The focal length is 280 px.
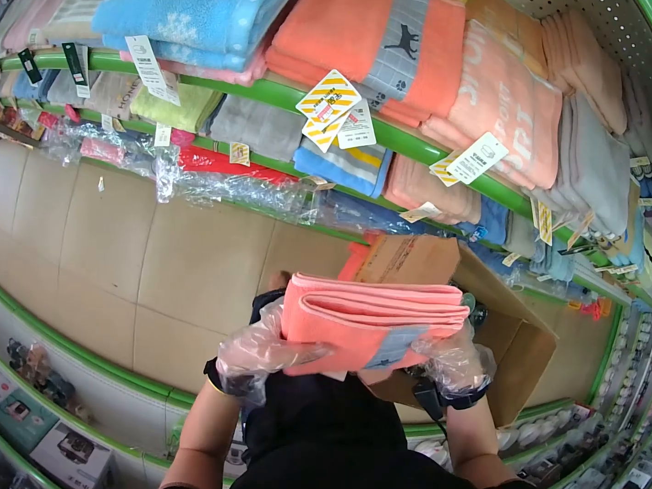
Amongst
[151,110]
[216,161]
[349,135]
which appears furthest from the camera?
[216,161]

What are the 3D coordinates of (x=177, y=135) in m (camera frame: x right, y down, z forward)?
(-0.329, -0.232, 0.525)

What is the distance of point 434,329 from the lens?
0.844 ft

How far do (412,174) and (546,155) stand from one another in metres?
0.26

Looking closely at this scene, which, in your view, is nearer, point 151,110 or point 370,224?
point 151,110

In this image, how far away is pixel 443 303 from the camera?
25.8 centimetres

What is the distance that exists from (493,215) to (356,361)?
1.850 ft

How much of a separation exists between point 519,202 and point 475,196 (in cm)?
16.0

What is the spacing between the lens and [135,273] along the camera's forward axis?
1142 mm

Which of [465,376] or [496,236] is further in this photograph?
[496,236]

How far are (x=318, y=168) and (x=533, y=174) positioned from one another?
38.6 cm

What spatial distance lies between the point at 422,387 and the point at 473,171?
29.7 cm

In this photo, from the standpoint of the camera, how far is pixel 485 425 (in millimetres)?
297

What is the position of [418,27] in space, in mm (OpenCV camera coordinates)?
(96, -237, 229)

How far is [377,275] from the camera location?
0.74m

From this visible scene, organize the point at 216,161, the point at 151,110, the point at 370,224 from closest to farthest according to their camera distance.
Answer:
the point at 151,110
the point at 216,161
the point at 370,224

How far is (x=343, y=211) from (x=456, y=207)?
1.386 ft

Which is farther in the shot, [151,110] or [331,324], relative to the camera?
[151,110]

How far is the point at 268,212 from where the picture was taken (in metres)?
0.89

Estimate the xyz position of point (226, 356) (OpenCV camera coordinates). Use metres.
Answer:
(-0.115, 0.127, 0.291)

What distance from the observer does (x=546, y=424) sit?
4.869ft

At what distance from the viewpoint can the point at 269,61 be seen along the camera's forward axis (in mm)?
241

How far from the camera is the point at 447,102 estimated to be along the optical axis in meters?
0.23
